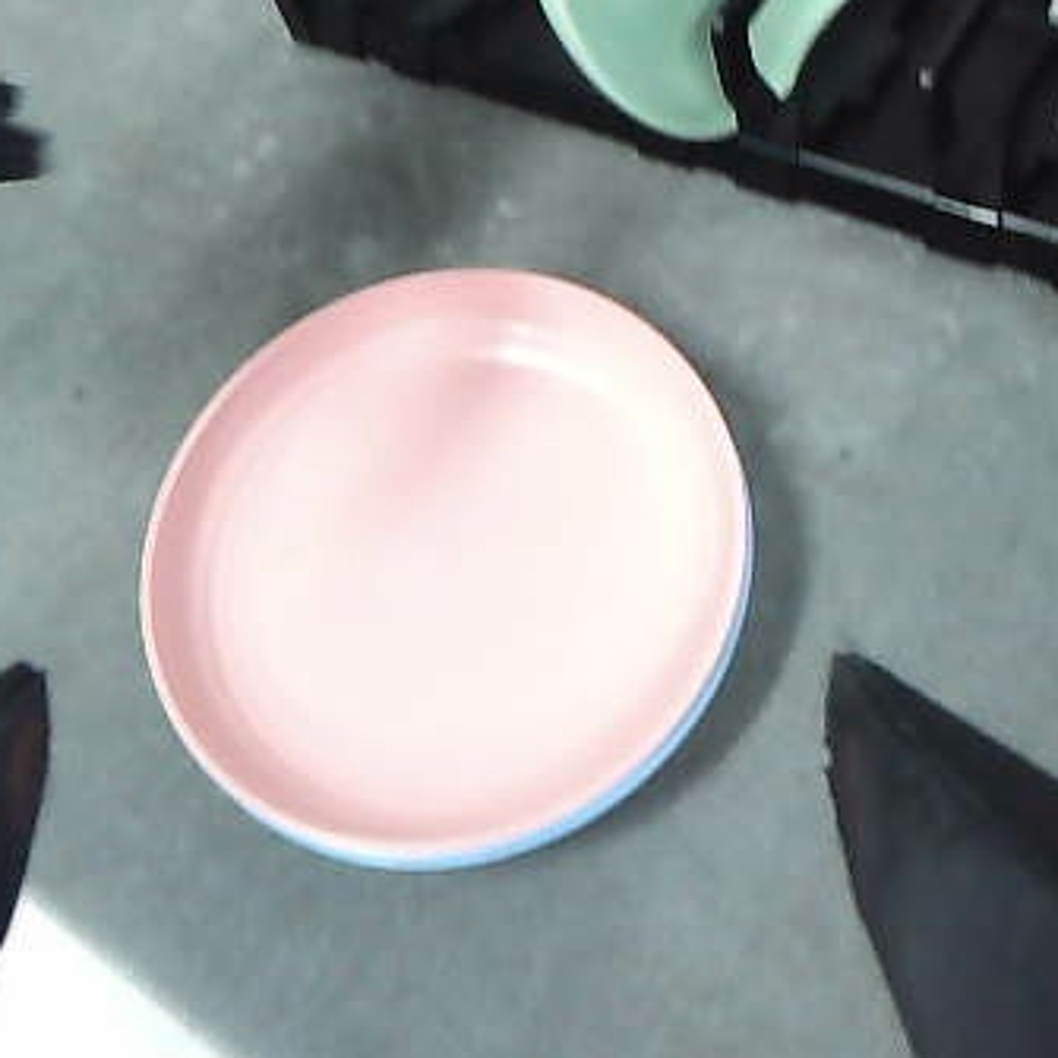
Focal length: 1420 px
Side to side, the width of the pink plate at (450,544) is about 202 millimeters.
